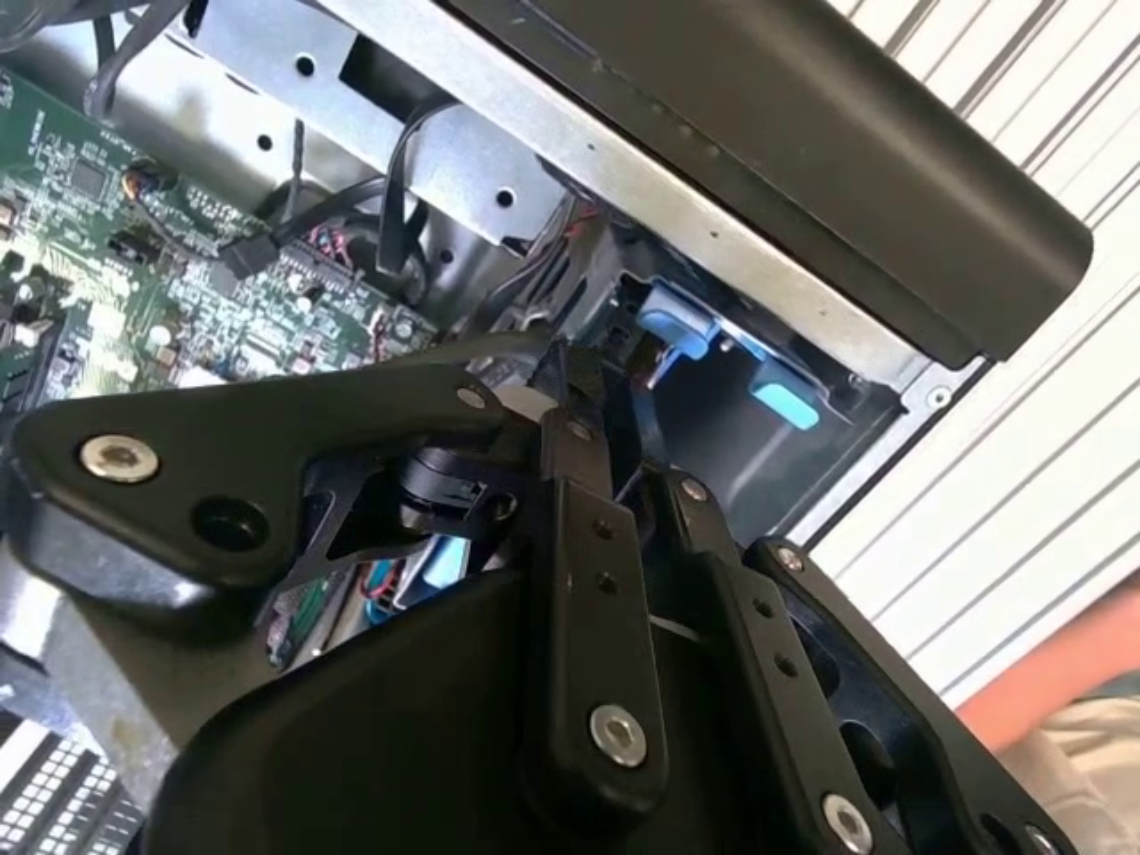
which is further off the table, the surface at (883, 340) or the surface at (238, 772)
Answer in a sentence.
Of the surface at (883, 340) and the surface at (238, 772), the surface at (238, 772) is higher.

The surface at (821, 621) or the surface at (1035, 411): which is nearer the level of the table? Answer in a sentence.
Of the surface at (821, 621) and the surface at (1035, 411), the surface at (1035, 411) is lower.

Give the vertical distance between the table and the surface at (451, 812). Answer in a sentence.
The surface at (451, 812) is 10.3 inches above the table.

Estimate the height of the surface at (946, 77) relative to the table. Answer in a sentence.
Measured up from the table, the surface at (946, 77) is at 0.0 inches.

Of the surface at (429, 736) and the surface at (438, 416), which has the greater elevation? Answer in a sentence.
Of the surface at (429, 736) and the surface at (438, 416), the surface at (429, 736) is higher.

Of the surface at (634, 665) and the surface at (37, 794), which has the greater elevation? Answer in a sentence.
The one that's higher is the surface at (634, 665).

